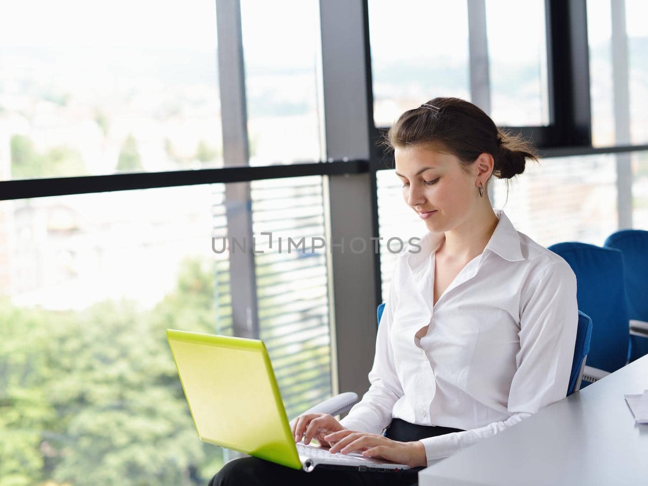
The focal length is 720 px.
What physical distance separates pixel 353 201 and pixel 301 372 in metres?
0.73

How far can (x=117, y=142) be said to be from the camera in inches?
94.9

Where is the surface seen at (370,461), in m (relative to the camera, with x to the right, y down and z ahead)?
(0.10, 0.48, 1.59)

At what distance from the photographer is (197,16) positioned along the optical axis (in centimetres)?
258

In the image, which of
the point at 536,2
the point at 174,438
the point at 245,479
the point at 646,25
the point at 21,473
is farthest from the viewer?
the point at 646,25

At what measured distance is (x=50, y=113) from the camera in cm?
225

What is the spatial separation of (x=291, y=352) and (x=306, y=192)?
0.65 m

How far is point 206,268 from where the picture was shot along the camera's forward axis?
265 cm

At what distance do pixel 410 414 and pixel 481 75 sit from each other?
8.17 ft

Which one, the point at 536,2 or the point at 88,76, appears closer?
the point at 88,76

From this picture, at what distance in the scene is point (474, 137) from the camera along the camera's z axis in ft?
6.28

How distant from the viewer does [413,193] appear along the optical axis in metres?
1.90

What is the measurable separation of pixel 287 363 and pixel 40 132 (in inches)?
50.4

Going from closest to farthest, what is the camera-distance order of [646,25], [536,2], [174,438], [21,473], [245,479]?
[245,479], [21,473], [174,438], [536,2], [646,25]

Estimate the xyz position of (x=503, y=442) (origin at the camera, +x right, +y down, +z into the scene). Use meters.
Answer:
(0.35, 0.38, 1.39)

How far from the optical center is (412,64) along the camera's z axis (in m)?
3.35

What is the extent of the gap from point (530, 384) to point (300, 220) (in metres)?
1.38

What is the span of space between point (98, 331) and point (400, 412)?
110 cm

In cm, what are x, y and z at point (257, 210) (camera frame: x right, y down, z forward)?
(-25, -12, 275)

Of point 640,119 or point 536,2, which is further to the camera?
point 640,119

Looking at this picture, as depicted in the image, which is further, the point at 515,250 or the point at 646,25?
the point at 646,25

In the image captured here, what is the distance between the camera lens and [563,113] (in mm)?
4570

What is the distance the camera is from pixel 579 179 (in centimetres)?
487
